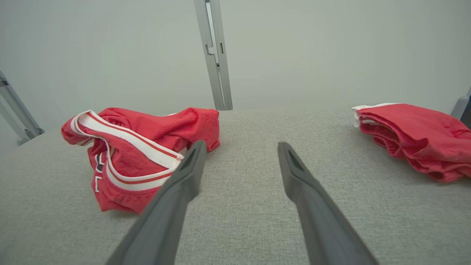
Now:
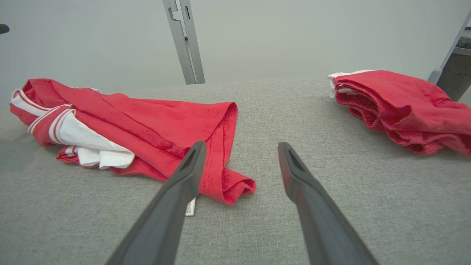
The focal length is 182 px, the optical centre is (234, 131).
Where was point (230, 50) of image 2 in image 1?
[257, 80]
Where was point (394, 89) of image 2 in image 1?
[414, 123]
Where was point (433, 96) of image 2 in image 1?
[453, 128]
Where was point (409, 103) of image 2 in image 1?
[427, 135]
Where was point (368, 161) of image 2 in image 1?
[392, 186]
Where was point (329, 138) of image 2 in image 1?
[355, 164]
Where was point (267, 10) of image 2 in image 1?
[292, 45]
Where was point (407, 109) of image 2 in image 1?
[424, 141]
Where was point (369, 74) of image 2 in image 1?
[391, 108]
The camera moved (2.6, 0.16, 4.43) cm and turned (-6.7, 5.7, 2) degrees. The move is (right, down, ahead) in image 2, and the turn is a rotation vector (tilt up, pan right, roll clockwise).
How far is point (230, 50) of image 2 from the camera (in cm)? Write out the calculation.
Match in image 1: (257, 80)
Lens distortion: small
Without the rotation = (257, 80) rotated by (6.7, -5.7, -2) degrees = (237, 56)
Parallax in x = 237 - 230 = 7 px, too small to triangulate
Depth ~ 64.6 cm
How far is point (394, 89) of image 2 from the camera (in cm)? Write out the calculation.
Match in image 1: (414, 123)
Lens distortion: too large to triangulate
Depth ~ 20.2 cm
